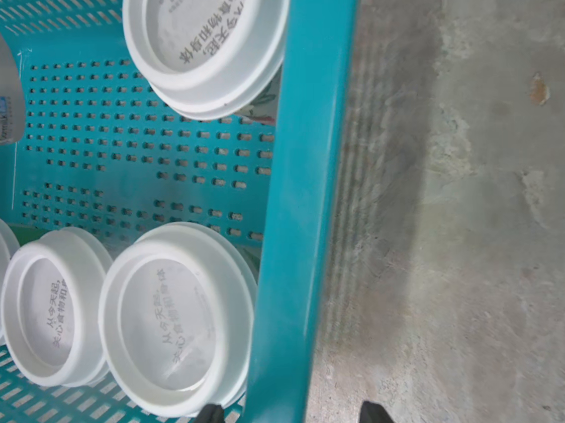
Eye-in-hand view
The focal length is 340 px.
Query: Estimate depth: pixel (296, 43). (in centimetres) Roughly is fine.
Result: Around 8 centimetres.
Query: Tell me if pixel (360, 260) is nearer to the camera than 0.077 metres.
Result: No.
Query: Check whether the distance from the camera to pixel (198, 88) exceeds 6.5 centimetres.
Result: Yes.
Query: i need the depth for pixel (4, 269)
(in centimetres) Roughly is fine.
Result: 19 centimetres or so.
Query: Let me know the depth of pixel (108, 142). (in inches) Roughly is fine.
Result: About 10 inches from the camera.
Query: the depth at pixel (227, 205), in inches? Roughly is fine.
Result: Its depth is about 8 inches.
